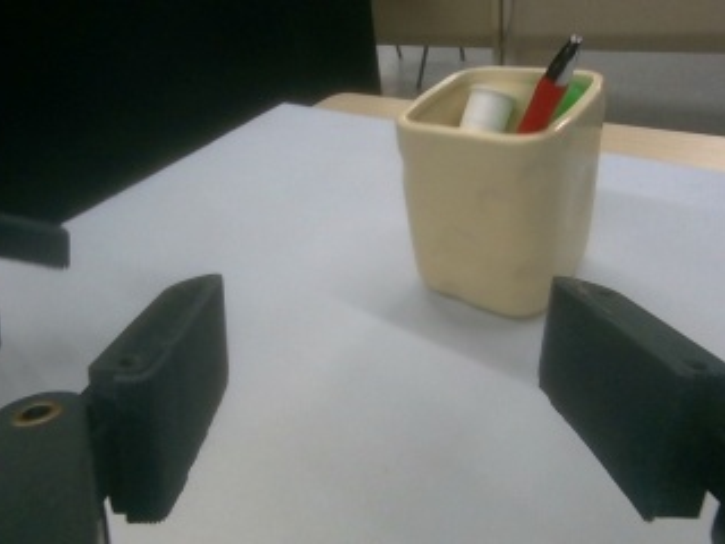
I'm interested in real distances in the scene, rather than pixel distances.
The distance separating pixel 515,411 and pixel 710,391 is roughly 17.8 cm.
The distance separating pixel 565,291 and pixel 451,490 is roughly 14.8 cm.
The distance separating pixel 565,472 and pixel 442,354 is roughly 8.3 cm.
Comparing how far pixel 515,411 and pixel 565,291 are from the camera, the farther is pixel 515,411.
